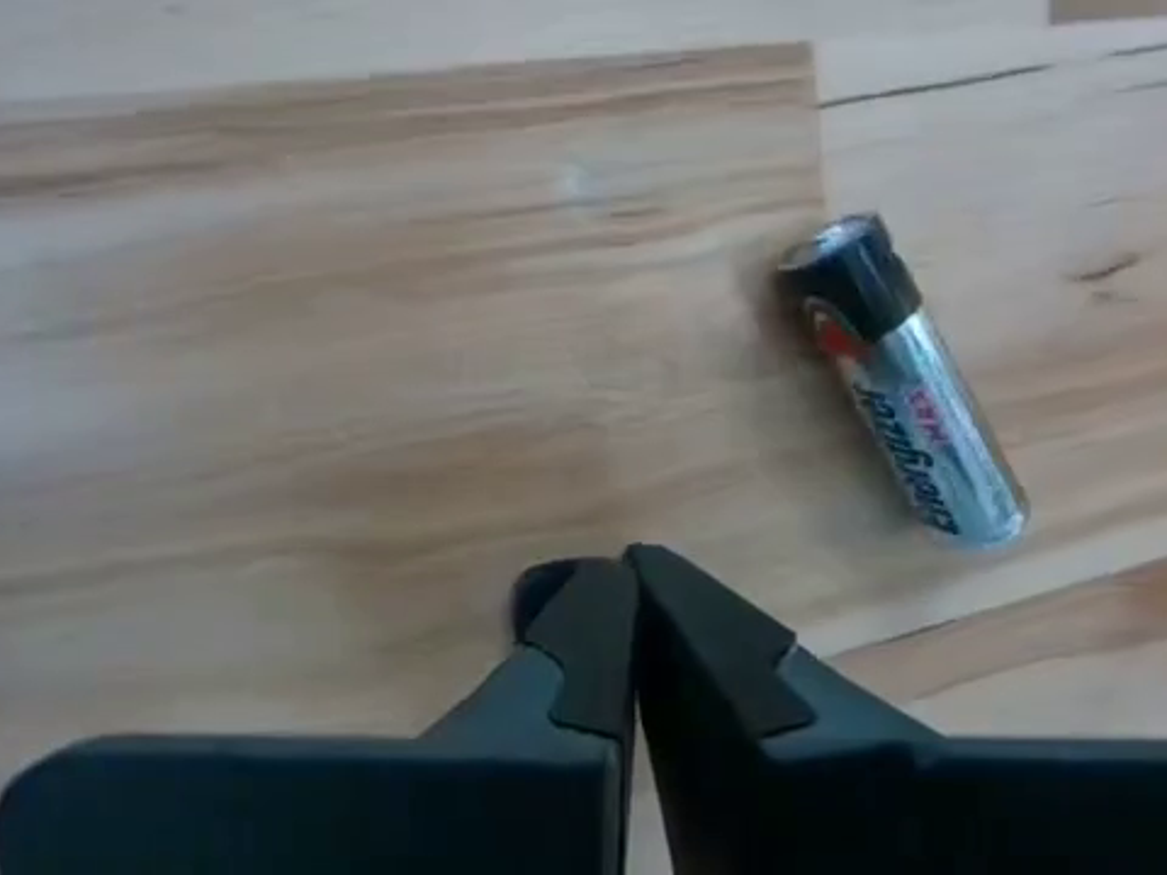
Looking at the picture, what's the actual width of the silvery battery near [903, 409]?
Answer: 0.014 meters
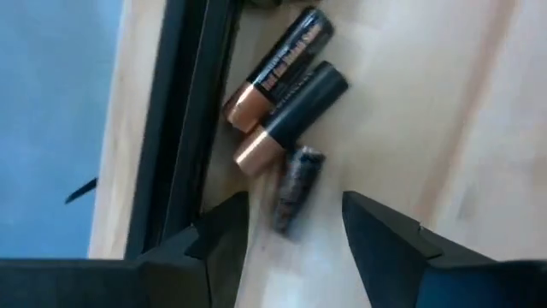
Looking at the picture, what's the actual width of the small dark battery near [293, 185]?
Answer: 0.012 meters
